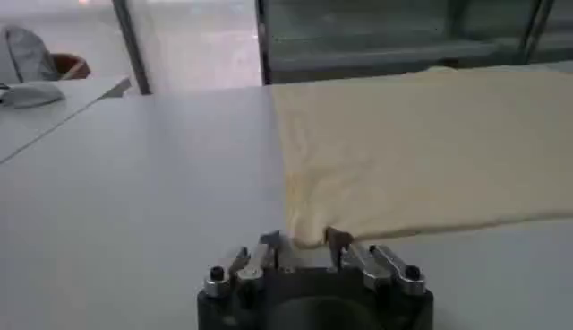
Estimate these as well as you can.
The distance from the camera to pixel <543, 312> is seventeen centimetres.
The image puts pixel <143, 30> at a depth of one hundred fifty-five centimetres.
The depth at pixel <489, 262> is twenty centimetres.
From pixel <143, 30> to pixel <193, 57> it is twenty-eight centimetres.
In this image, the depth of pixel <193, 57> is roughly one hundred sixty-three centimetres.
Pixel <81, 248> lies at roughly twenty-four centimetres from the camera.
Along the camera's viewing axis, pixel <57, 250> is twenty-four centimetres out.
